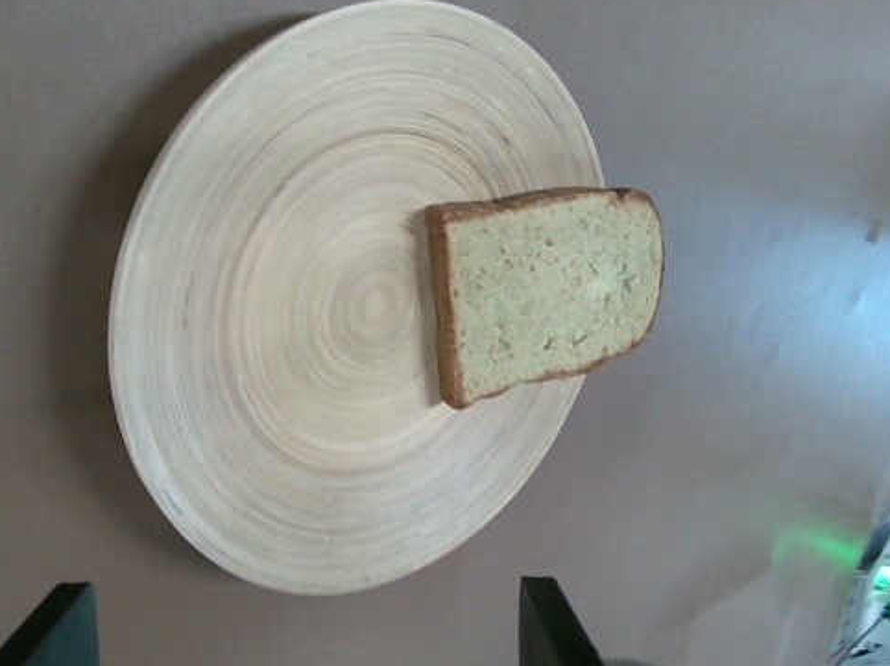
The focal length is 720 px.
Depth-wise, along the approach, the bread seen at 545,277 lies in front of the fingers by 0.247 metres.
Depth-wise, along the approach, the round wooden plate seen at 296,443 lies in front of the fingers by 0.205 metres.
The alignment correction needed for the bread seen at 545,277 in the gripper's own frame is 0.117 metres right and 0.067 metres up.
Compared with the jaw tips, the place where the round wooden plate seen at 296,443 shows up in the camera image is higher.
